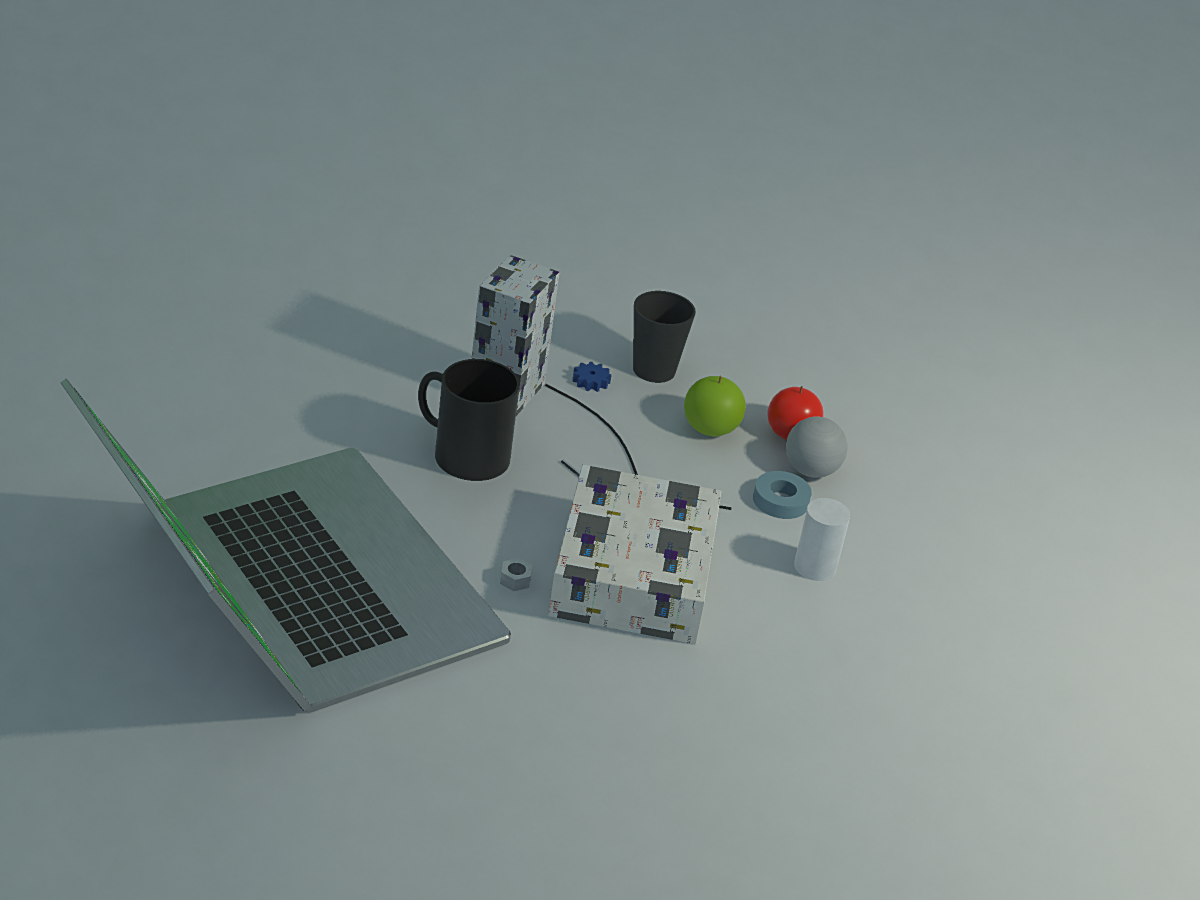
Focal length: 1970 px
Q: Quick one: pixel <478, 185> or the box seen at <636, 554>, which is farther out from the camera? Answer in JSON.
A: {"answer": "pixel <478, 185>"}
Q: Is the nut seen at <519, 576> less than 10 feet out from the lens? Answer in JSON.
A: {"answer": true}
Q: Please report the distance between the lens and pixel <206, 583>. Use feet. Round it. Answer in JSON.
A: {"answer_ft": 6}
